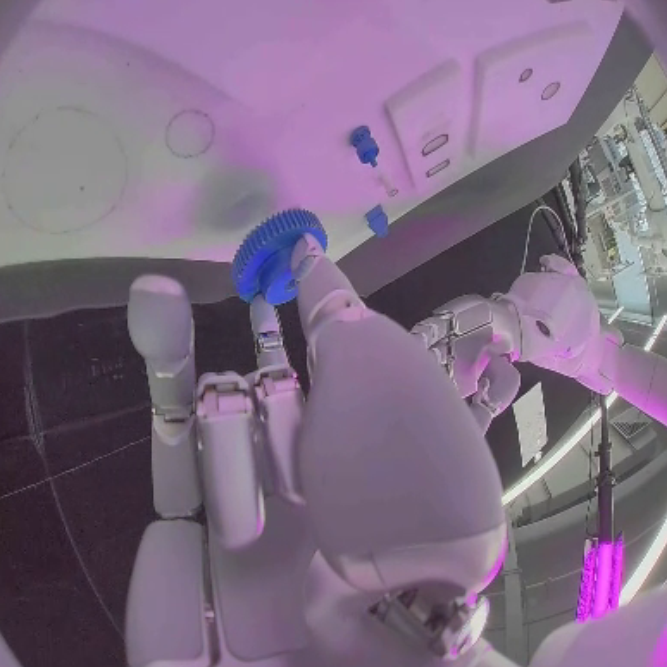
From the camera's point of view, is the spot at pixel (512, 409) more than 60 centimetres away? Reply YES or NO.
YES
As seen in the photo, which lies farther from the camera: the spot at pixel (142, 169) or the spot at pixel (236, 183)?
the spot at pixel (236, 183)
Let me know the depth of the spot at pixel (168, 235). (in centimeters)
12.7 centimetres
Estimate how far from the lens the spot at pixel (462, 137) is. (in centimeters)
15.5 centimetres
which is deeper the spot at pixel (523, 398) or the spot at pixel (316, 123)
the spot at pixel (523, 398)
